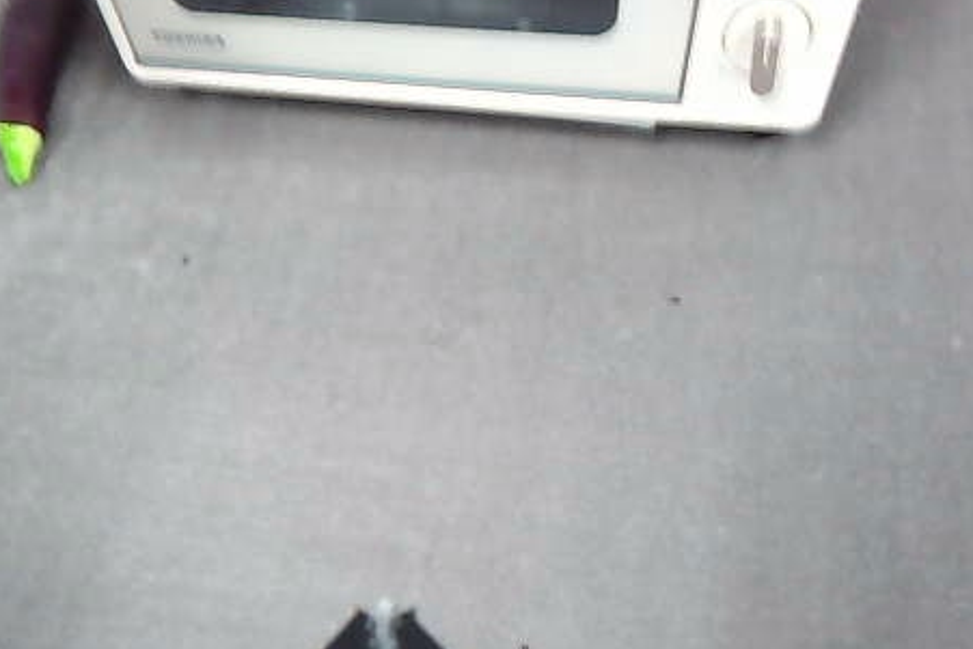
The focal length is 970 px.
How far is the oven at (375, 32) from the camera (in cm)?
47.1
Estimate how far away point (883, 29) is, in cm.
53.3
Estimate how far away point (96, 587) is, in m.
0.422
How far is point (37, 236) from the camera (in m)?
0.523
